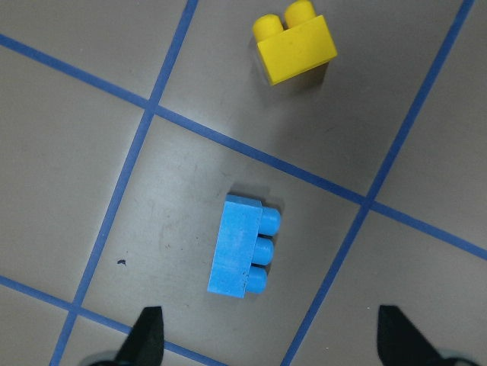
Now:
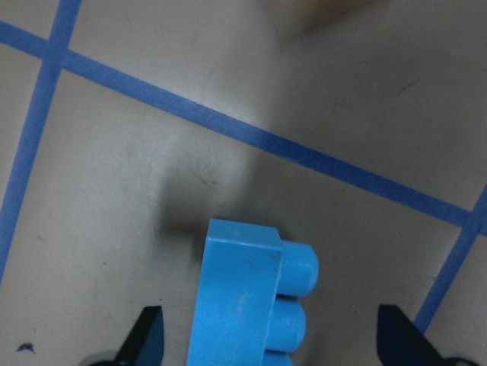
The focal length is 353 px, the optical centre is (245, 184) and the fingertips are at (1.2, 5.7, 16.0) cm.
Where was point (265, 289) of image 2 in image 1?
[252, 228]
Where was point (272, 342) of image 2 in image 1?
[256, 259]
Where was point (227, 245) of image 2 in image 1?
[234, 205]
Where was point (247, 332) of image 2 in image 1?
[242, 251]
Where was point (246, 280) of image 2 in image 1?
[244, 223]
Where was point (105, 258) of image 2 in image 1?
[169, 213]
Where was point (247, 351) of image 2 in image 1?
[243, 261]
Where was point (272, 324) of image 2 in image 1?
[255, 248]
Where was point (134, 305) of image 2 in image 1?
[182, 240]
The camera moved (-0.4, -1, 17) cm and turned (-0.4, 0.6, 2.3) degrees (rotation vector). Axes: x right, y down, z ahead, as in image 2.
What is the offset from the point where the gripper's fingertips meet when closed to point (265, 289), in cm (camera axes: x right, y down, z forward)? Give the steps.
Same point in image 1: (252, 228)
Lens distortion: small
With the camera's turn undone = (252, 228) rotated by (0.4, -0.6, -2.3) degrees = (250, 225)
Shift in y = 225 - 289 = -64 px
Pixels from centre = 225 - 184 = 41 px
Depth = (focal length * move down - pixels from centre * move ahead) / shift = (353 * (-1) - 41 * 17) / (-64) = (-353 - 697) / (-64) = -1050 / (-64) = 16.4 cm
Right of the camera = (x - centre x) * depth / focal length = (265 - 245) * 16.4 / 353 = 0.9 cm
Down from the camera = (y - centre y) * depth / focal length = (289 - 184) * 16.4 / 353 = 4.9 cm
From the fingertips = (right, down, depth) - fingertips = (0.9, 4.9, 16.4) - (1.2, 5.7, 16.0) = (-0.3, -0.8, 0.4) cm
Would closing now pinch that exact spot? yes
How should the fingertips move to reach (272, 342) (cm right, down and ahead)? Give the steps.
Same point in image 1: (256, 259)
Lens distortion: small
With the camera's turn undone = (256, 259) rotated by (0.4, -0.6, -2.3) degrees = (255, 256)
Shift in y = 256 - 342 = -86 px
Pixels from centre = 256 - 184 = 72 px
Depth = (focal length * move down - pixels from centre * move ahead) / shift = (353 * (-1) - 72 * 17) / (-86) = (-353 - 1224) / (-86) = -1577 / (-86) = 18.3 cm
Right of the camera = (x - centre x) * depth / focal length = (272 - 245) * 18.3 / 353 = 1.4 cm
Down from the camera = (y - centre y) * depth / focal length = (342 - 184) * 18.3 / 353 = 8.2 cm
From the fingertips = (right, down, depth) - fingertips = (1.4, 8.2, 18.3) - (1.2, 5.7, 16.0) = (0.2, 2.5, 2.3) cm
Would closing now pinch that exact spot? no
